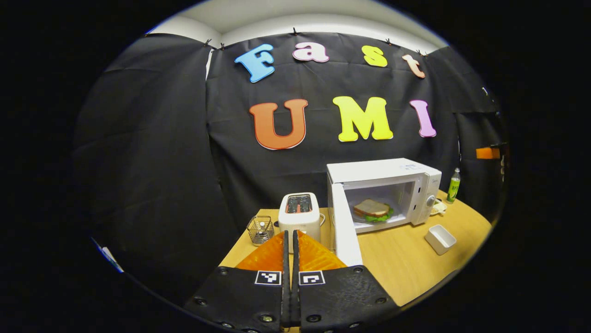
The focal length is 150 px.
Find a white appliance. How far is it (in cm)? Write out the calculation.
Pixel: (298, 208)
Endpoints: (278, 224), (320, 220)
Apparent size = √((320 - 278)² + (224 - 220)²) = 42 px
Actual size ≈ 10.8 cm
Distance from the camera = focal length × actual size / apparent size = 150 × 10.8 / 42 = 38.6 cm
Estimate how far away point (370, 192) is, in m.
0.566
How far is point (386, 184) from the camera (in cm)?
35.7
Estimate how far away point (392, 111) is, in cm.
66.0
